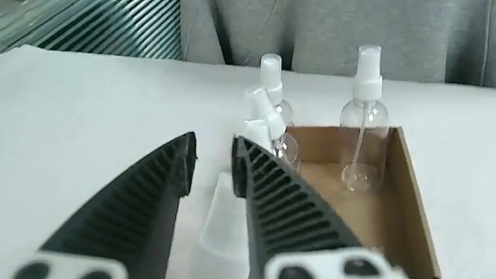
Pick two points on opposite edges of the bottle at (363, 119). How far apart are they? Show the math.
Actual size ≈ 3.9 cm
Opposite edges: (340, 119), (387, 119)
Size in the image = 387 - 340 = 47 px
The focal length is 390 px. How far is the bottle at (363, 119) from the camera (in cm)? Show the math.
Depth = focal length · actual size / size in the image = 390 · 3.9 / 47 = 32.4 cm
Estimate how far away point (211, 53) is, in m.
0.622
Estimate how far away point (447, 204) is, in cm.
36.1
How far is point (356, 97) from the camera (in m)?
0.326
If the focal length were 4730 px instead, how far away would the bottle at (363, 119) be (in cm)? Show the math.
Depth = focal length · actual size / size in the image = 4730 · 3.9 / 47 = 392.5 cm
